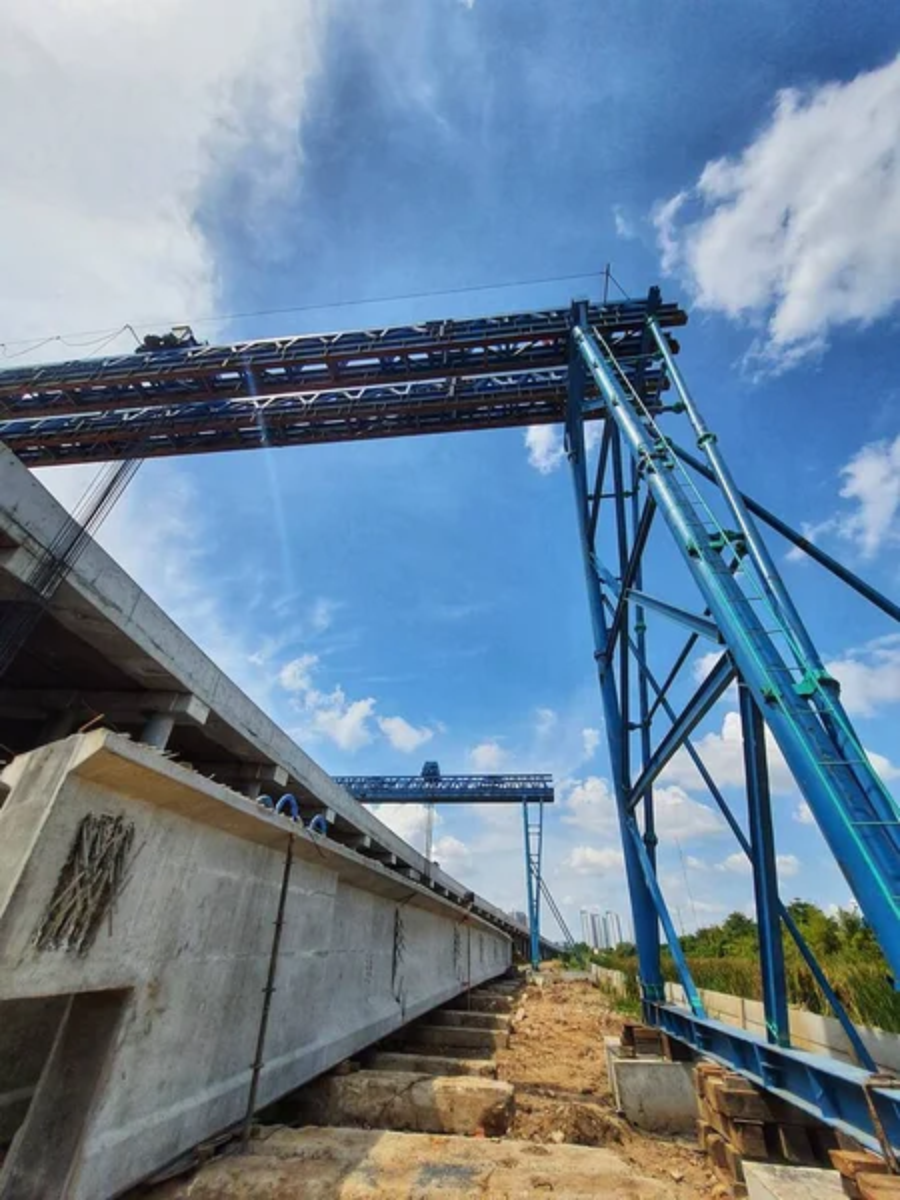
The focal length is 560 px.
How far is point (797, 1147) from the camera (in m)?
3.63
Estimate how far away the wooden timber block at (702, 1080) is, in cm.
436.7
